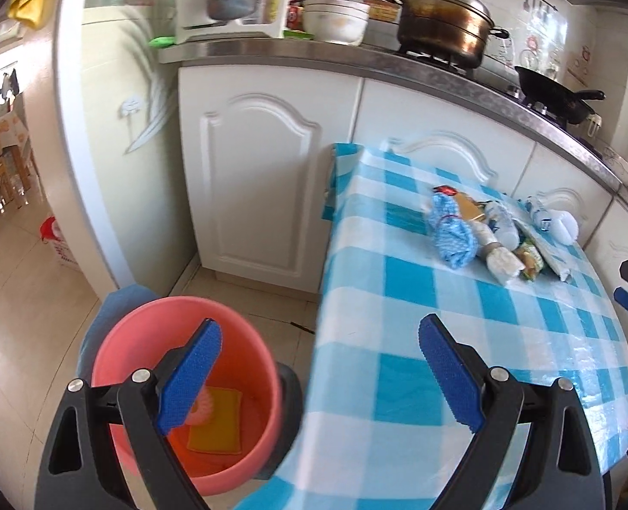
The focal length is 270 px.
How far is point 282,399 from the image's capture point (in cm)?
23.7

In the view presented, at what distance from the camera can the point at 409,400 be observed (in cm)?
16.0

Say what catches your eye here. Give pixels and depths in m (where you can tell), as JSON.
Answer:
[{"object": "yellow sponge", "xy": [215, 423], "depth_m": 0.336}, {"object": "black wok", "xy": [552, 91]}, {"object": "large pot", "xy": [445, 22]}, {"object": "pink bucket", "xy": [246, 360], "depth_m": 0.314}, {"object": "steel counter", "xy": [323, 58], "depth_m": 0.375}]

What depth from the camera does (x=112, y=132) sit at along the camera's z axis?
39.9 centimetres

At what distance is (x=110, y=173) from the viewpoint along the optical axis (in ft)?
1.421

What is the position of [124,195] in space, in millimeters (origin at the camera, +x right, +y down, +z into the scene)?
(-451, -138, 498)

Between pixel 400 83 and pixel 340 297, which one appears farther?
pixel 400 83

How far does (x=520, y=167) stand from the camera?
1.452 feet

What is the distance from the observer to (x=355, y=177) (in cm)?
39.1

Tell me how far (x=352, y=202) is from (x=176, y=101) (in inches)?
22.83

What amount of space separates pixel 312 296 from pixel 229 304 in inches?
11.44

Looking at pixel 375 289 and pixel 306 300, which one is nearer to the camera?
pixel 375 289

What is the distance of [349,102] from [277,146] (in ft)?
0.583

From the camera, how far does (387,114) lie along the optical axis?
0.446 m

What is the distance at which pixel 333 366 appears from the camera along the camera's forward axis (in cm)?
17.5

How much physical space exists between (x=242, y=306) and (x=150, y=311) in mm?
620

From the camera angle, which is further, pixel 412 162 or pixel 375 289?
pixel 412 162

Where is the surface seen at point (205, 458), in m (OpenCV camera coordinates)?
(-0.165, 0.310, 0.287)
